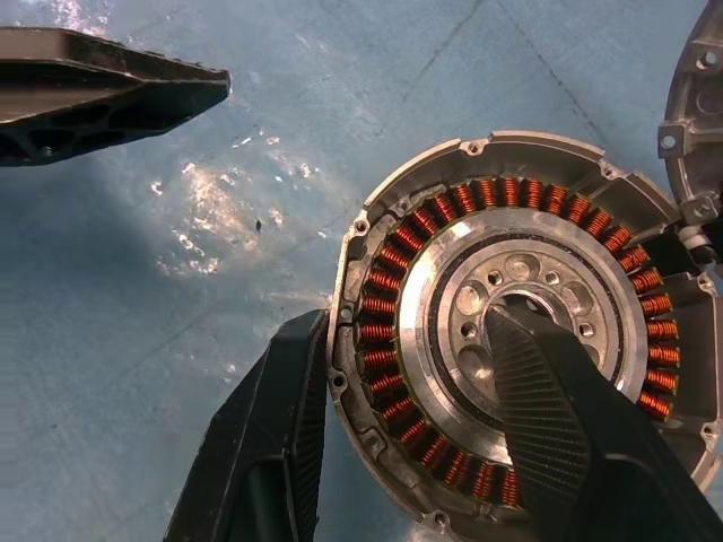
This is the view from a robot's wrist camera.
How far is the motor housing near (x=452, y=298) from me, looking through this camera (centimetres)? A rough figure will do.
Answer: 11 centimetres
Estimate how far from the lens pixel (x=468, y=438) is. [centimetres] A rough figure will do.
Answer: 10 centimetres
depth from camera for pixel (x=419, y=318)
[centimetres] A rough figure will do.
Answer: 11 centimetres
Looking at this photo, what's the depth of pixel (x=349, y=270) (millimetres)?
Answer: 114 millimetres
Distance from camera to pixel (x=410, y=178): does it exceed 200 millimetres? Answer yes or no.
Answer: No
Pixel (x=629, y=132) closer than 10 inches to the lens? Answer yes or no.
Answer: Yes
